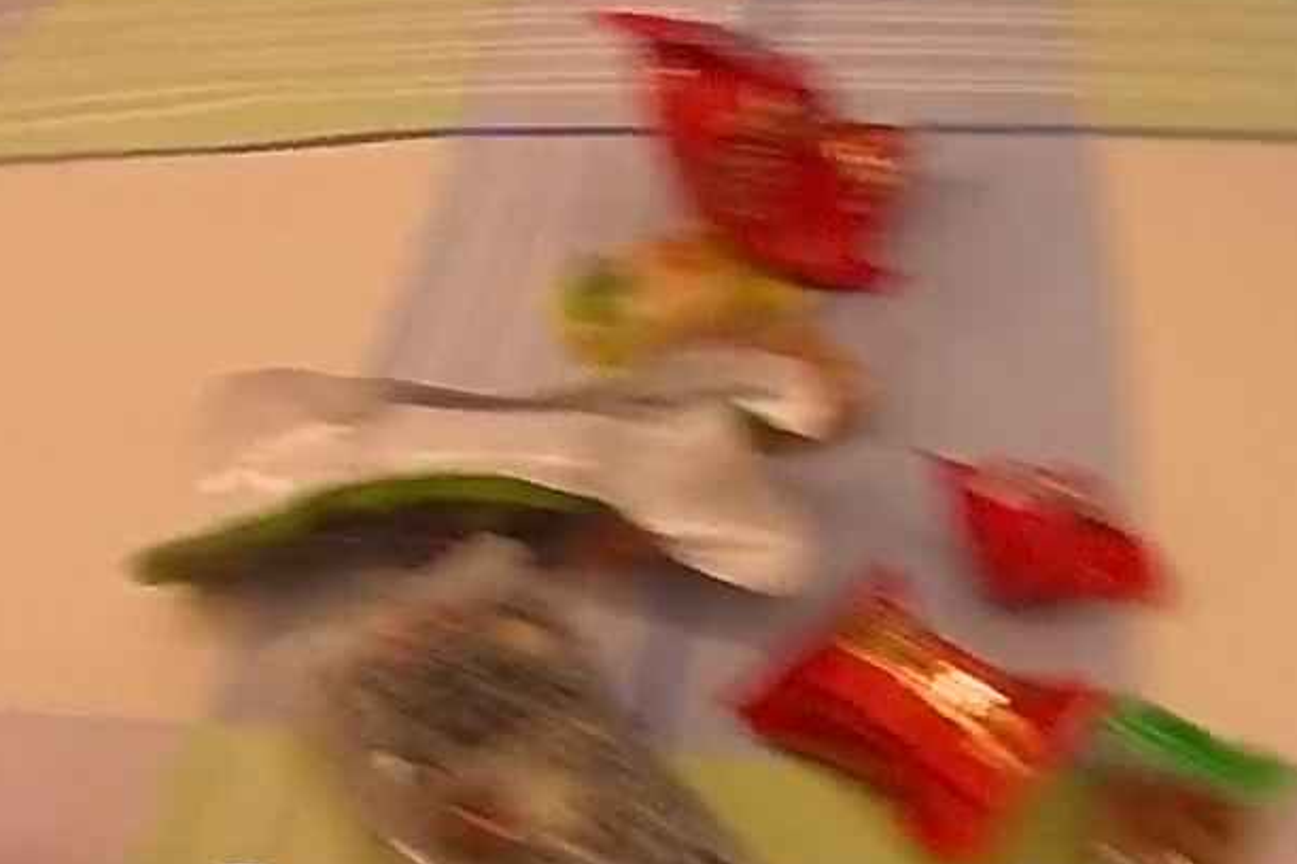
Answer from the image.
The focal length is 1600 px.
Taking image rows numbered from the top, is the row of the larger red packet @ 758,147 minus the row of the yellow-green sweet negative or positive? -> Negative
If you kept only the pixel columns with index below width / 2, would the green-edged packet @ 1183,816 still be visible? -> No
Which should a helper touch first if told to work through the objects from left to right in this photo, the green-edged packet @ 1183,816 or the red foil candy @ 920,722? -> The red foil candy
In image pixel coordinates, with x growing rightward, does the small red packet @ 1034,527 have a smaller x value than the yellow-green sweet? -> No
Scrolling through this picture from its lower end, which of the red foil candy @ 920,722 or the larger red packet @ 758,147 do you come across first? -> The red foil candy
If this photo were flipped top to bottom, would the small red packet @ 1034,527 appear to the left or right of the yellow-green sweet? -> Right
